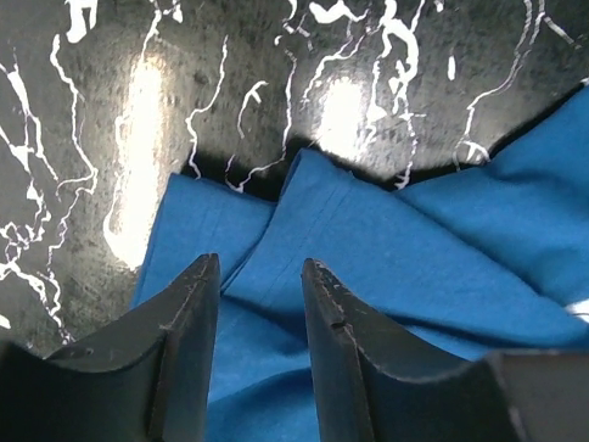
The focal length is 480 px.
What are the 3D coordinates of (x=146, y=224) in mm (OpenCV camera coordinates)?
(-75, 2, 238)

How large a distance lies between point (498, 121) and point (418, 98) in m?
0.041

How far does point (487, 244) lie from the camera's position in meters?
0.239

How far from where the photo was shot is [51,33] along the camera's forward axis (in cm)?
20.1

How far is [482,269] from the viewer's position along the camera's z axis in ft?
0.765

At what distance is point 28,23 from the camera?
19.9 centimetres

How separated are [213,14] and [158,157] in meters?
0.071

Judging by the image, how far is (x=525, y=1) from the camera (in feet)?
0.692

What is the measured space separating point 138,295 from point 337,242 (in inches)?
4.23

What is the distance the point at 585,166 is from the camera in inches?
9.20

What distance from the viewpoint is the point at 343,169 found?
0.234 meters

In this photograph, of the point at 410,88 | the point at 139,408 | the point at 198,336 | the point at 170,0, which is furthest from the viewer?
the point at 410,88

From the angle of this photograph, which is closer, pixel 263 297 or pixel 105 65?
pixel 105 65

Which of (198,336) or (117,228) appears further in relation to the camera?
(117,228)

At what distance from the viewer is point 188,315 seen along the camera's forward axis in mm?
97

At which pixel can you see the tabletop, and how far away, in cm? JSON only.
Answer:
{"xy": [241, 34], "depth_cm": 20.8}

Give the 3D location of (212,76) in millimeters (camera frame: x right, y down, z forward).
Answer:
(-38, -66, 213)

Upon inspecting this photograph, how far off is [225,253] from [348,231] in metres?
0.059
